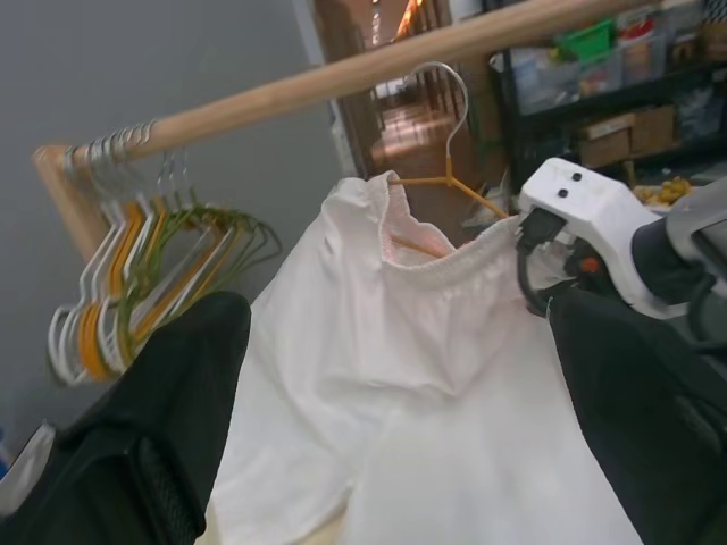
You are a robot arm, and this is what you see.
What's the camera's distance to the point at (245, 325)? Tell me briefly.
Around 10.1 centimeters.
What's the depth of the point at (598, 458) in this frame? Tell me briefly.
The depth is 8.6 centimeters.
Who is nearer to the camera, the point at (543, 184) or the point at (462, 396)? Tell me briefly.
The point at (543, 184) is nearer.
Is it the case that the point at (675, 258) lies farther from the camera than the point at (422, 420)?
no
Length of the straight line joining the point at (598, 458) and the point at (675, 258)? Tell me briefly.
Roughly 19.5 centimeters.
Please compute the straight-line distance between the point at (462, 396) and the point at (422, 420). Tell me briefly.
Best guess: 4.1 centimeters.
Estimate how far from the lens the point at (541, 18) is. Tell me briefly.
About 34.0 centimeters.
